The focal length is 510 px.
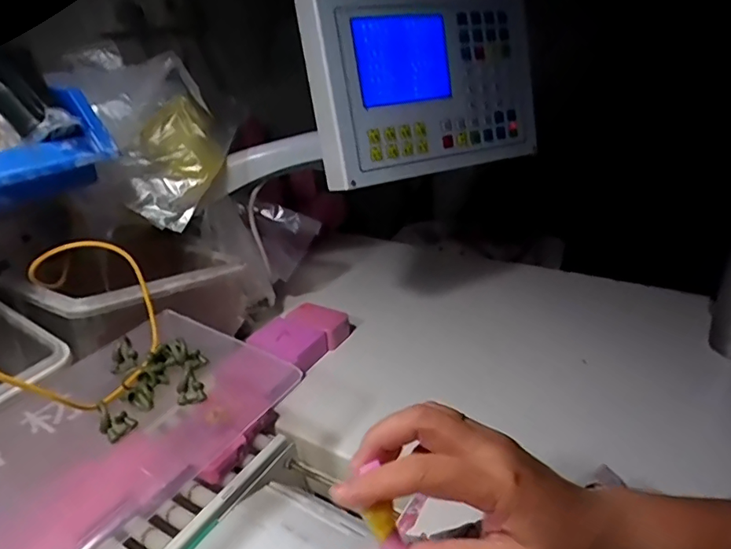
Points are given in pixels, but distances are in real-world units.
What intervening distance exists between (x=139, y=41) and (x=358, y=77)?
0.573 m

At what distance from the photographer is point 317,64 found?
0.471 meters

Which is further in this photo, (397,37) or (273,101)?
(273,101)

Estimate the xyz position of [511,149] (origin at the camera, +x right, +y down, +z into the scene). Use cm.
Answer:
(16.1, -13.7, 56.5)

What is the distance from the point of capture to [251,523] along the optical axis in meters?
0.398

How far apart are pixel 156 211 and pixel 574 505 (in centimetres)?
44.5

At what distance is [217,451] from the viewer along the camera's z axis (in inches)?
17.63

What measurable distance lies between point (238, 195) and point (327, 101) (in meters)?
0.209

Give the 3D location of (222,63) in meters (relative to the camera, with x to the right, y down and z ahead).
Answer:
(-0.285, -0.422, 1.025)

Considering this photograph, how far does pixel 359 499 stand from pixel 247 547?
6.44 inches

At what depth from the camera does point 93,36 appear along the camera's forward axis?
81.7cm

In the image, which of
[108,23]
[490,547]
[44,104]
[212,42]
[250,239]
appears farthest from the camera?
[212,42]

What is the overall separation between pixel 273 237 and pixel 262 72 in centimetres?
51.2

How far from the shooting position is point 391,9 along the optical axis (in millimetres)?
471

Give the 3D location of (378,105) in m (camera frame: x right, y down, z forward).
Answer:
(0.012, -0.159, 0.481)

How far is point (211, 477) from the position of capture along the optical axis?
43.2 centimetres

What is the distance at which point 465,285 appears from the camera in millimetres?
762

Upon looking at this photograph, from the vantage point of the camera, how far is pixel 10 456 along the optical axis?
0.345 meters

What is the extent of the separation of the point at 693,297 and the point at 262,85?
833mm

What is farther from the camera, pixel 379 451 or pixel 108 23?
pixel 108 23

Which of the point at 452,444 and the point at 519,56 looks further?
the point at 519,56

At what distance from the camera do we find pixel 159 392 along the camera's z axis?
39.2cm

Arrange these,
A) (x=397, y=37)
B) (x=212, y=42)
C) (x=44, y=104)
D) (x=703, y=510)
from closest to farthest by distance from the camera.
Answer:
(x=703, y=510) < (x=44, y=104) < (x=397, y=37) < (x=212, y=42)
